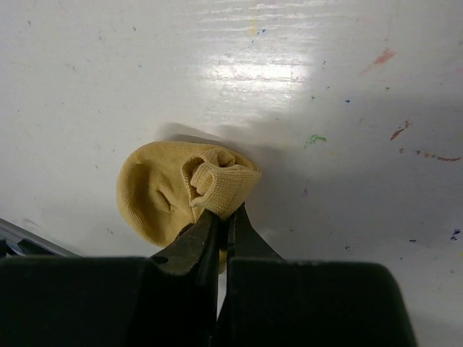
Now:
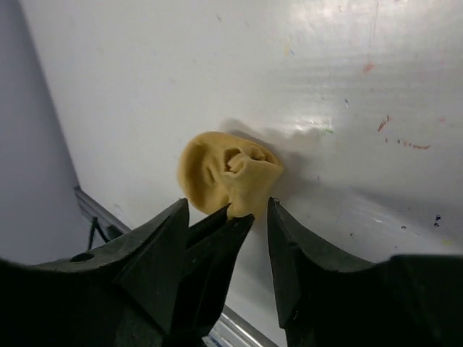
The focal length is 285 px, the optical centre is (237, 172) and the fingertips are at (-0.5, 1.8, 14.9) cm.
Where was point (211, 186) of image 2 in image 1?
[168, 212]
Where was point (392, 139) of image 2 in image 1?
[409, 149]
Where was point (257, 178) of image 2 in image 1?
[234, 195]
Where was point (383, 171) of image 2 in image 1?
[394, 184]
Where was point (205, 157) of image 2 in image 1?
[152, 177]
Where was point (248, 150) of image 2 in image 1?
[212, 154]
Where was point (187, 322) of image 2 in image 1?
out of view
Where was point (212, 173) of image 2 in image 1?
[165, 196]
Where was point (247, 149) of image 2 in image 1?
[210, 154]
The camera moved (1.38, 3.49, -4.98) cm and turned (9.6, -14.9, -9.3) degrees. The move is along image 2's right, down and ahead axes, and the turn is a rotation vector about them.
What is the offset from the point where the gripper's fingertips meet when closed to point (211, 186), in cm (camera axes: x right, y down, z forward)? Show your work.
In image 1: (168, 212)
Lens distortion: small
Corrected for the turn = (168, 212) rotated by (-9.6, 14.9, 9.3) degrees = (233, 254)
Shift in y = 254 - 186 = 68 px
Pixels from centre = 254 - 172 = 82 px
Depth = (focal length · move down - pixels from centre · move ahead) / shift = (285 · 3.49 - 82 · (-4.98)) / 68 = (994.65 - (-408.36)) / 68 = 1403.01 / 68 = 20.6 cm
Right of the camera = (x - centre x) · depth / focal length = (211 - 237) · 20.6 / 285 = -1.9 cm
Down from the camera = (y - centre y) · depth / focal length = (186 - 172) · 20.6 / 285 = 1.0 cm
From the fingertips = (right, down, depth) - fingertips = (-1.9, 1.0, 20.6) - (-0.5, 1.8, 14.9) = (-1.4, -0.8, 5.7) cm
Between the fingers? no
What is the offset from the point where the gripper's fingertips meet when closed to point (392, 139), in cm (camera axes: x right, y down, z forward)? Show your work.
In image 1: (409, 149)
Lens distortion: small
Corrected for the turn = (409, 149) rotated by (-9.6, 14.9, 9.3) degrees = (532, 239)
Shift in x = 532 - 392 = 140 px
Pixels from centre = 532 - 237 = 295 px
Depth = (focal length · move right - pixels from centre · move ahead) / shift = (285 · 1.38 - 295 · (-4.98)) / 140 = (393.3 - (-1469.1)) / 140 = 1862.4 / 140 = 13.3 cm
Right of the camera = (x - centre x) · depth / focal length = (392 - 237) · 13.3 / 285 = 7.2 cm
Down from the camera = (y - centre y) · depth / focal length = (139 - 172) · 13.3 / 285 = -1.5 cm
From the fingertips = (right, down, depth) - fingertips = (7.2, -1.5, 13.3) - (-0.5, 1.8, 14.9) = (7.7, -3.3, -1.6) cm
Between the fingers? no
